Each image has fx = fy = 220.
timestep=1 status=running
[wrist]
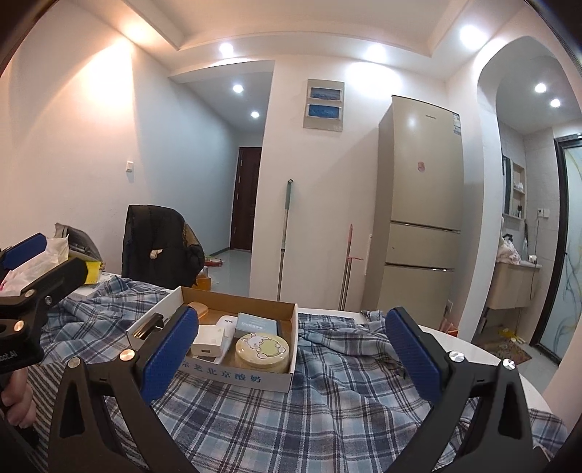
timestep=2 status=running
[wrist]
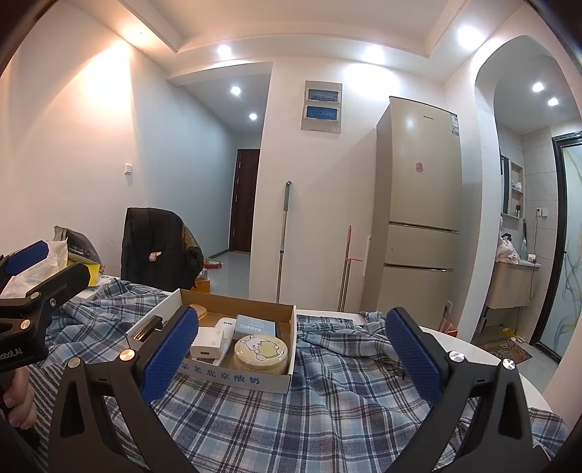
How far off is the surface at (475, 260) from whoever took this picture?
Roughly 119.8 centimetres

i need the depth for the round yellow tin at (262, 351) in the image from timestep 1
Roughly 25.3 centimetres

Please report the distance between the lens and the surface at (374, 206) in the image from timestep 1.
Roughly 165.0 centimetres

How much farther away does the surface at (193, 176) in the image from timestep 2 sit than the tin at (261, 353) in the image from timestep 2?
Roughly 267.3 centimetres

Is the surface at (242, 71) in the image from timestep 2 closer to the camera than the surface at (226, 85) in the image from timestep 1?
Yes

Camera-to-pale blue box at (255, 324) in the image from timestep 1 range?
Roughly 32.9 centimetres

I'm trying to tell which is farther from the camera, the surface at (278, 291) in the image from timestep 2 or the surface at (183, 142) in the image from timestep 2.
The surface at (183, 142) in the image from timestep 2

